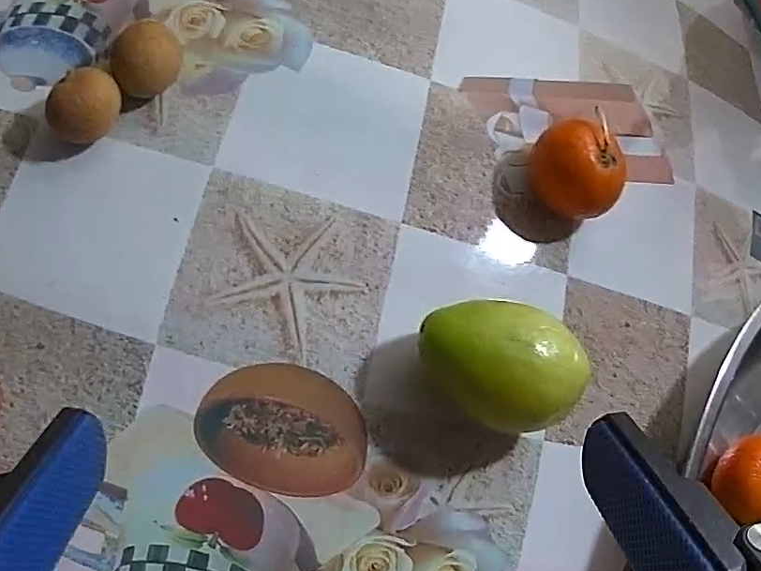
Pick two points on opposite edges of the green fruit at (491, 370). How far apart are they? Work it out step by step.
Real size ≈ 3.7 cm
Opposite edges: (459, 403), (548, 314)
Apparent size = sqrt((548 - 459)^2 + (403 - 314)^2) = 126 px
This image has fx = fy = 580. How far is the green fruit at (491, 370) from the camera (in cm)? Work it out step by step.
Depth = focal length * real size / apparent size = 580 * 3.7 / 126 = 17.0 cm
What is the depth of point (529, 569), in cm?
17.0
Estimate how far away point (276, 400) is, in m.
0.173
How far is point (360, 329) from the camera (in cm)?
18.5
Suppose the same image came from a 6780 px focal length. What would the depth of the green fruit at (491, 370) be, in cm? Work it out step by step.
Depth = focal length * real size / apparent size = 6780 * 3.7 / 126 = 199.1 cm
